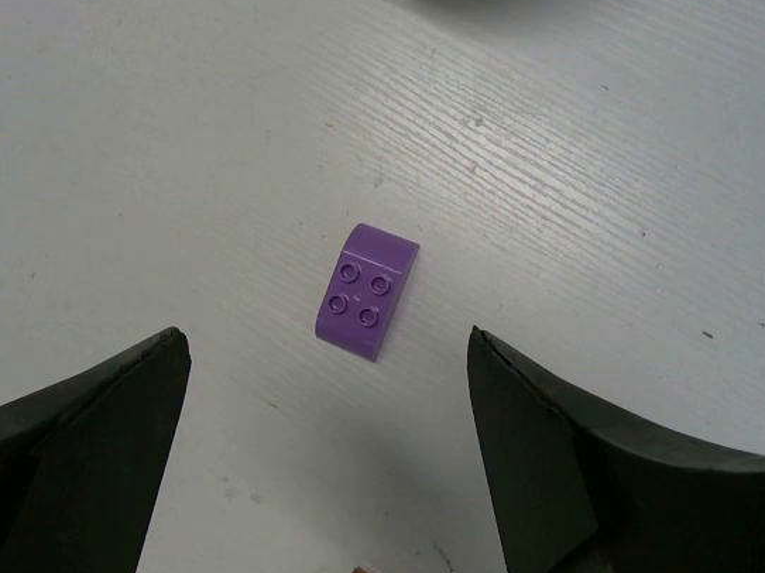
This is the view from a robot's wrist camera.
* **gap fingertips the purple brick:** 0.12 m
